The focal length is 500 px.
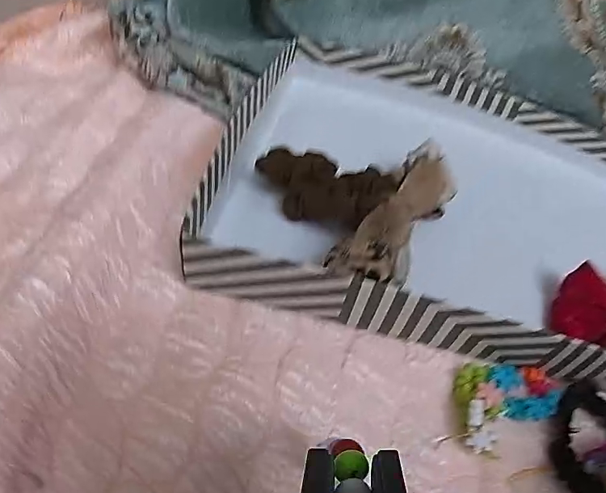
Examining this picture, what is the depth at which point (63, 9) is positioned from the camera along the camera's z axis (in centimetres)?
44.3

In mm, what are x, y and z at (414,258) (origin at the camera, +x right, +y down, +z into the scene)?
(61, 6, 270)

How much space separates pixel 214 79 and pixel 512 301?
0.260 m

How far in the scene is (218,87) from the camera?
35.6 centimetres

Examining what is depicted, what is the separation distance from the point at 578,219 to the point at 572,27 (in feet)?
0.607

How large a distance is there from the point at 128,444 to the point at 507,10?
1.374 ft

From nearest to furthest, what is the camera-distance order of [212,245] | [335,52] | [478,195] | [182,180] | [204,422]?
[204,422], [212,245], [182,180], [478,195], [335,52]

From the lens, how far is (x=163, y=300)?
0.229 meters

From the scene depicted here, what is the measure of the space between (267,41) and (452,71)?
0.505ft

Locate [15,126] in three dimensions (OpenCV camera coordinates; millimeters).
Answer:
(-205, -95, 310)

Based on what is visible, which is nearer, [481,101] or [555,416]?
[555,416]

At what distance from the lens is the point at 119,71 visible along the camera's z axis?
1.223ft

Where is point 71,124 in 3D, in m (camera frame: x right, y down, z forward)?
(-0.162, -0.092, 0.320)

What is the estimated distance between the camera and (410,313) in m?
0.215

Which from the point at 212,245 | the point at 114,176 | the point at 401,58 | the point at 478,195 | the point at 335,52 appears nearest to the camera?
the point at 212,245

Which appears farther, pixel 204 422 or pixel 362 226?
pixel 362 226

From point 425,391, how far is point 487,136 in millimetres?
242

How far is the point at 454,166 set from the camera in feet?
1.110

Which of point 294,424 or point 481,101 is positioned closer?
point 294,424

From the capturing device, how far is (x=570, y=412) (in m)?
0.209

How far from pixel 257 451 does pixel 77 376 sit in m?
0.083

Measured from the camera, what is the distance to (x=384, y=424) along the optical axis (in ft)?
0.649

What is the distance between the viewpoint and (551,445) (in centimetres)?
20.0
